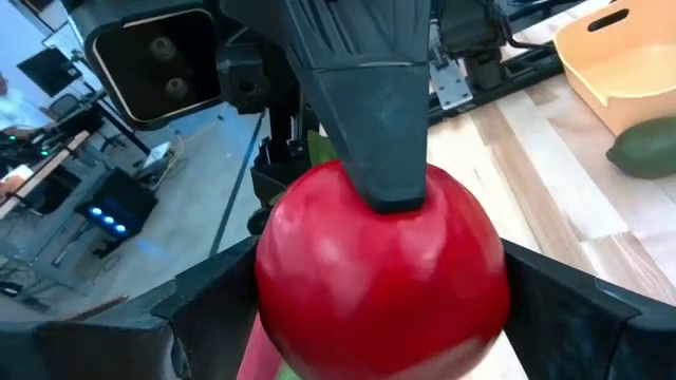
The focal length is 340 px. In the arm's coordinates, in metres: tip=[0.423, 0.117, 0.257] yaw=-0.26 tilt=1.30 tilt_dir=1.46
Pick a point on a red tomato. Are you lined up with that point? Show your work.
Red tomato: pixel (383, 302)
Spot straight below the gripper: (373, 253)
Gap right in the image ≈ 0.008 m
Gap up in the image ≈ -0.032 m
Image right, in the arm's axes = (cos(yaw), sin(yaw)) = (cos(-0.26), sin(-0.26)) = (0.966, -0.257)
Image up, in the arm's axes = (-sin(yaw), cos(yaw)) = (0.257, 0.966)
Move = gap right × image right + gap up × image up = 0.008 × (0.966, -0.257) + (-0.032) × (0.257, 0.966) = (0.000, -0.033) m
Target = tip + move = (0.423, 0.117) + (0.000, -0.033) = (0.423, 0.084) m
Length of the move = √(0.000² + (-0.033)²) = 0.033 m
Lined up (within 0.02 m)? 0.033 ≥ 0.02, so no
